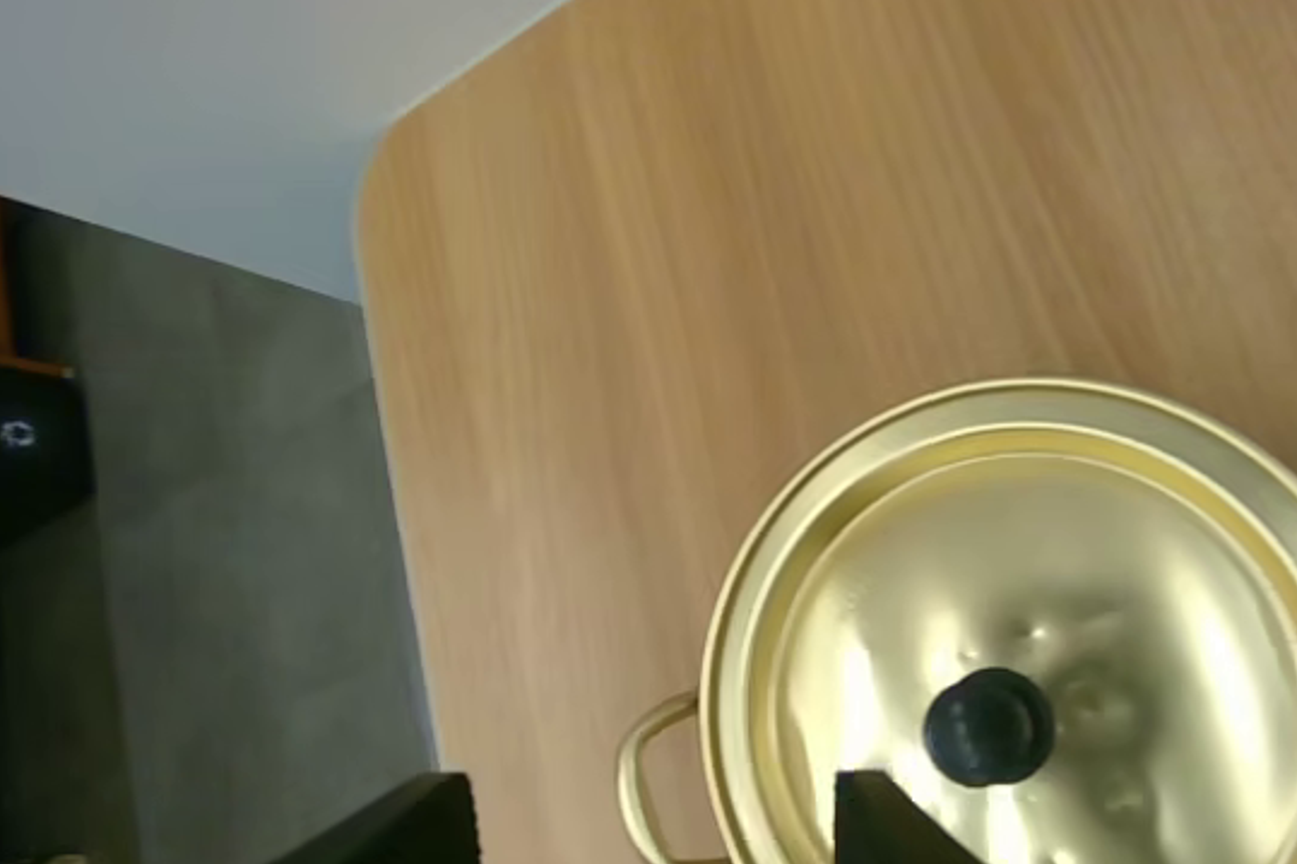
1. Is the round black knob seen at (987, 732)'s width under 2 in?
yes
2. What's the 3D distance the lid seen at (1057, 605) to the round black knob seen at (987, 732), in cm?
5 cm
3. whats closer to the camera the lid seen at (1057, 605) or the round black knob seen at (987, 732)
the round black knob
